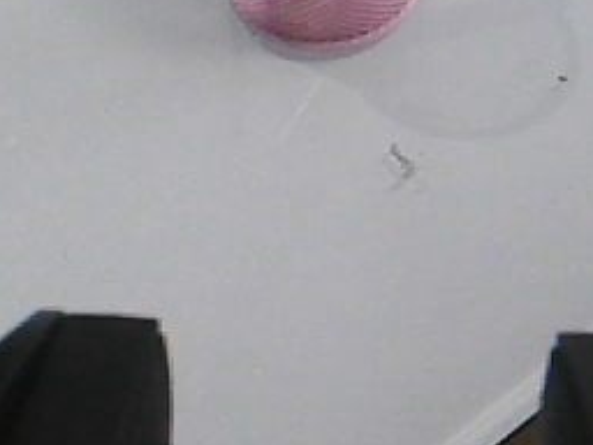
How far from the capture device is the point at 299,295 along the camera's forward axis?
392mm

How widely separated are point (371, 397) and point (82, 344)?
0.869ft

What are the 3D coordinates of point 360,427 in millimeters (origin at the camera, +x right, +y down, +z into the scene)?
(20, 64, 363)

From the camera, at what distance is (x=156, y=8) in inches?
18.78

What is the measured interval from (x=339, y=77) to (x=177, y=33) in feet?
0.236

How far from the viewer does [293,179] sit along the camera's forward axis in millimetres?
420

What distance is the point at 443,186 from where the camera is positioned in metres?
0.413

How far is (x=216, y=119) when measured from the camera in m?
0.440

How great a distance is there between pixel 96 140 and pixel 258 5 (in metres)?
0.083

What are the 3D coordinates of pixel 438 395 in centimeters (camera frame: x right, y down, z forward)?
(4.6, 5.5, 36.7)

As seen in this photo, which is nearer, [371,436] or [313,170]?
[371,436]

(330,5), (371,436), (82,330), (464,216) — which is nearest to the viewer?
(82,330)

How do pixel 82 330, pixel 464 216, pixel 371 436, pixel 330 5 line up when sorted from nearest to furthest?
pixel 82 330 < pixel 371 436 < pixel 464 216 < pixel 330 5

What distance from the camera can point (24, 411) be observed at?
10.1 cm

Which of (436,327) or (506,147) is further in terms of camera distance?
(506,147)

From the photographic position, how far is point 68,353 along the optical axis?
11.0cm

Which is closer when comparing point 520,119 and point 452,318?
point 452,318

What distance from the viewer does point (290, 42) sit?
1.498 ft

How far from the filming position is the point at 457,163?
418 mm

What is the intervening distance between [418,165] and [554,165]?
0.050 metres

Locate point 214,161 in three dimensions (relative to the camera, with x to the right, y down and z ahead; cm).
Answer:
(-3.1, -2.3, 42.8)

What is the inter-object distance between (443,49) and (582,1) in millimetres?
65

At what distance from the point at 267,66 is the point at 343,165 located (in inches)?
2.36
